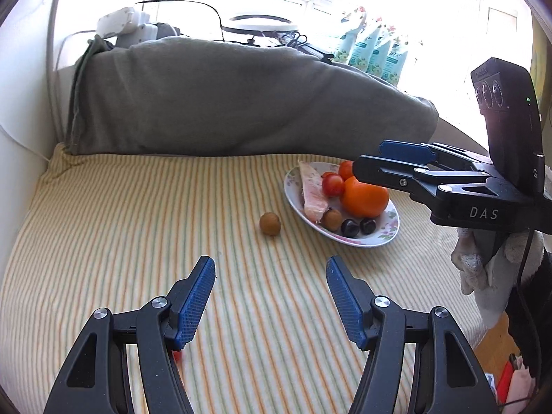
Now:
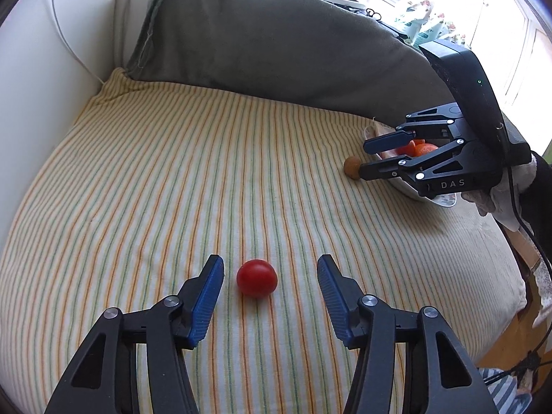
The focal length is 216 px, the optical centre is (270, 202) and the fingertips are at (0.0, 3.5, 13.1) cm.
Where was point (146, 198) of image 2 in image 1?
[87, 284]
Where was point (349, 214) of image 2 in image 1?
[261, 278]
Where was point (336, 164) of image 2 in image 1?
[254, 222]
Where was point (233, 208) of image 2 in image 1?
[151, 290]
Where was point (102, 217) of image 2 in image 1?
[59, 301]
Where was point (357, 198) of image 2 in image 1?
[273, 258]
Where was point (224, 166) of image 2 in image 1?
[144, 246]
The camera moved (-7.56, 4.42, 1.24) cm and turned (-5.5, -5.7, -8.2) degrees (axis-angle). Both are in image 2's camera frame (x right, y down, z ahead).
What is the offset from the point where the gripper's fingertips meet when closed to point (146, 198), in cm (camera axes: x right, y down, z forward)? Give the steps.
Match in image 1: (87, 284)
Lens distortion: too large to triangulate
Depth ~ 16.0 cm
Right of the camera ~ -10.3 cm
Down from the camera ~ -0.4 cm
Offset = (right, down, depth) - fingertips = (-10.3, -0.4, 16.0) - (0.0, 3.5, 13.1) = (-10.3, -3.9, 2.9) cm
If I closed now, would that point be between the fingertips? no
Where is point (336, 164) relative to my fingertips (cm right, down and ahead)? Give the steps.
Match in image 1: (254, 222)
Lens distortion: small
Without the rotation = (254, 222) rotated by (5.5, 5.7, 8.2) degrees = (274, 200)
Shift in x = 274 - 336 = -62 px
Pixels from centre = 274 - 270 = 4 px
Depth = (focal length * move right - pixels from centre * move ahead) / shift = (216 * (-7.56) - 4 * 1.24) / (-62) = (-1632.96 - 4.96) / (-62) = -1637.92 / (-62) = 26.4 cm
Right of the camera ~ 8.5 cm
Down from the camera ~ -4.9 cm
Offset = (right, down, depth) - fingertips = (8.5, -4.9, 26.4) - (0.0, 3.5, 13.1) = (8.5, -8.4, 13.3) cm
If I closed now, would that point be between the fingertips? no
